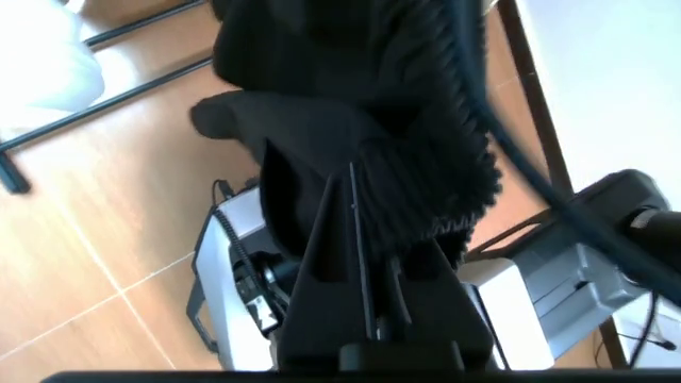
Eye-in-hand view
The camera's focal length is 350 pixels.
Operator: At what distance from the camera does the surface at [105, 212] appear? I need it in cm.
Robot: ~102.9 cm
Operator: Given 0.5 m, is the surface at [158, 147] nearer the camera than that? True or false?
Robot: false
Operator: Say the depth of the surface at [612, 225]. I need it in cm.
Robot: ~37.6 cm
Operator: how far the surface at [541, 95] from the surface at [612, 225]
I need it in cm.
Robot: ~120.9 cm
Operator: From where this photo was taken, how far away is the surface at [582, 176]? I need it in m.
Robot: ~1.410 m
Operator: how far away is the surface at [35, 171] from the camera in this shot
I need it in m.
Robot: ~0.963 m
